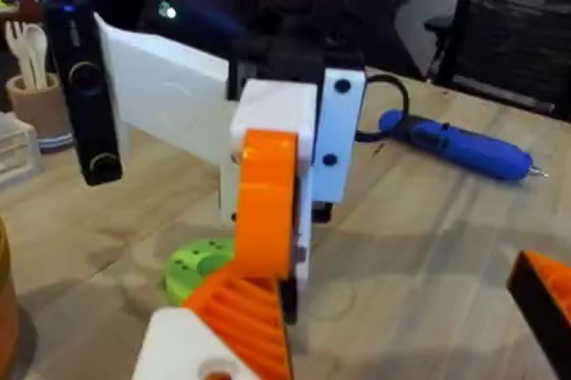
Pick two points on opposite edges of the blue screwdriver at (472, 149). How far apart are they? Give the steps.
True size ≈ 23.7 cm
Endpoints: (380, 119), (547, 175)
Size in the image = √((547 - 380)² + (175 - 119)²) = 176 px
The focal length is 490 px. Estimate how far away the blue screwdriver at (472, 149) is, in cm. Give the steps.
Distance = focal length · true size / size in the image = 490 · 23.7 / 176 = 66.0 cm
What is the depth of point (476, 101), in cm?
87.7
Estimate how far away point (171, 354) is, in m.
0.110
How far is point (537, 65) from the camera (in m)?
1.585
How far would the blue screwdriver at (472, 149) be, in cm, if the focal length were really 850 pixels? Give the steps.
Distance = focal length · true size / size in the image = 850 · 23.7 / 176 = 114.5 cm
